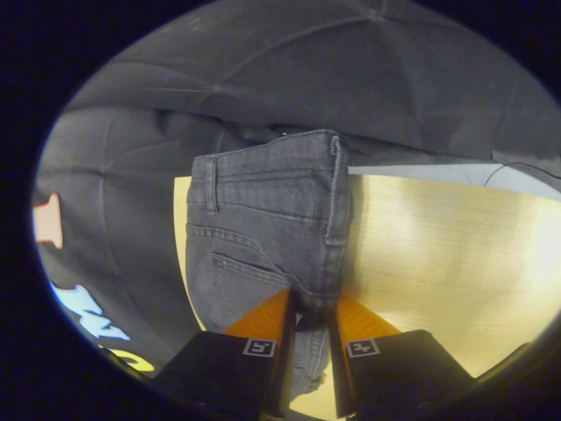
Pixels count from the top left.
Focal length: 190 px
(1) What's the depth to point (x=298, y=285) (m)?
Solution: 0.117
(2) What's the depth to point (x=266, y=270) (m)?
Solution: 0.138
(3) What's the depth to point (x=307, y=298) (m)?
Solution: 0.113
